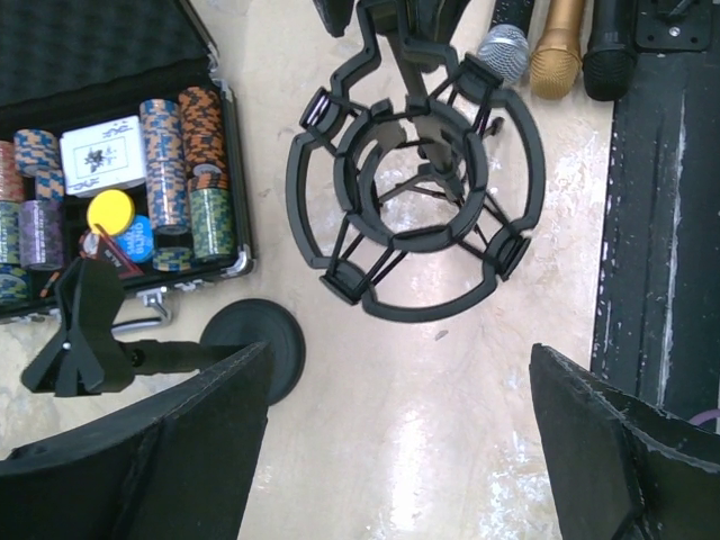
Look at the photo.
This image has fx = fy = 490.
How far does the TCP still need to travel forward to reach the level of the microphone at pixel x=504, y=47 in m? Use a full sentence.
The fingertips would draw level with the microphone at pixel x=504, y=47 after a forward move of 0.375 meters.
Can you see if the microphone at pixel x=504, y=47 is left of the fingertips?
No
